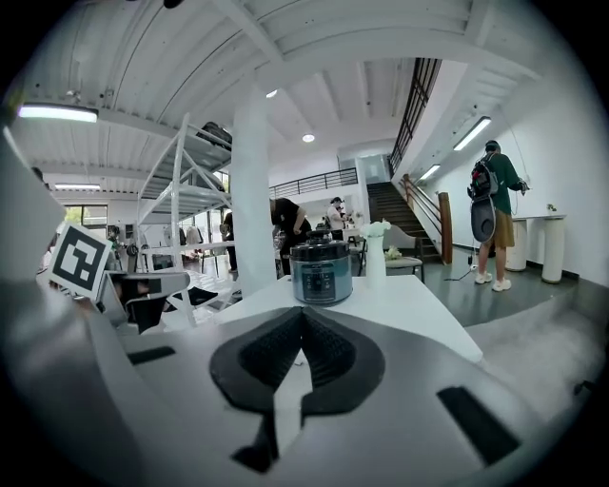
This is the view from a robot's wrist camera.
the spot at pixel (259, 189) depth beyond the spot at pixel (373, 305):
65cm
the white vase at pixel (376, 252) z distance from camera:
60cm
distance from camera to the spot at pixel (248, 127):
100cm
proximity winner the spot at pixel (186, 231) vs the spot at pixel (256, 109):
The spot at pixel (256, 109)
